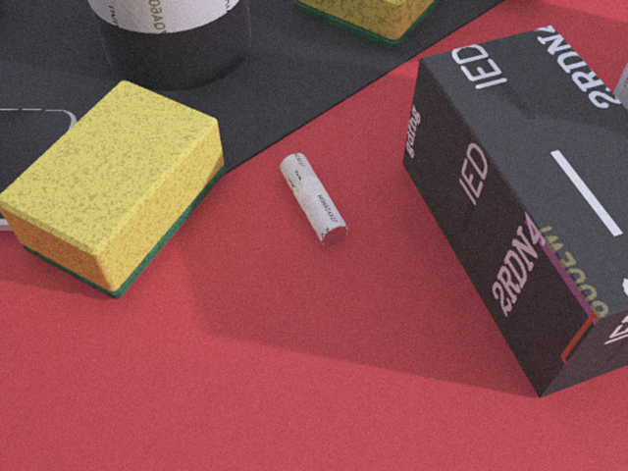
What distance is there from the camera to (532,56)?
0.940 feet

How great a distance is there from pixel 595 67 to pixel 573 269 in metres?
0.21

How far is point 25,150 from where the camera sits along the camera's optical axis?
33.6 centimetres

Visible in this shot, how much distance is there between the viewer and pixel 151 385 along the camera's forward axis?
0.900 feet

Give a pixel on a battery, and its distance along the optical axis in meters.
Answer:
[313, 199], 0.313 meters

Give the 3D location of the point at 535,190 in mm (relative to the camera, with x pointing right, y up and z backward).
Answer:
(82, 17, -243)

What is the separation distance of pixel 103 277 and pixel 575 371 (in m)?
0.20

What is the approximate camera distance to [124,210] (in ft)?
0.90

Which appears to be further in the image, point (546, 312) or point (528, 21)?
point (528, 21)

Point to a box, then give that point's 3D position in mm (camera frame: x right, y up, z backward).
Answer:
(531,196), at (80, 14, -242)

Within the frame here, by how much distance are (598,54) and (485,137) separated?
18.5cm

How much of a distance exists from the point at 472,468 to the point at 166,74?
0.25m

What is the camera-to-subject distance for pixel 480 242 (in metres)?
0.28

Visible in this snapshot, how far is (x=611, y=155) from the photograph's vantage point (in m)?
0.25

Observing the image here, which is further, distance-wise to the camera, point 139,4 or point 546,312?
point 139,4

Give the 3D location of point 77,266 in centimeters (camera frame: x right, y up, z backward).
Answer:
(-10.3, -1.3, -28.6)

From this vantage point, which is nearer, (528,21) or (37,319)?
(37,319)

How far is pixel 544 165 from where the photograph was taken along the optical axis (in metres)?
0.25

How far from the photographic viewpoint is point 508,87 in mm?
275
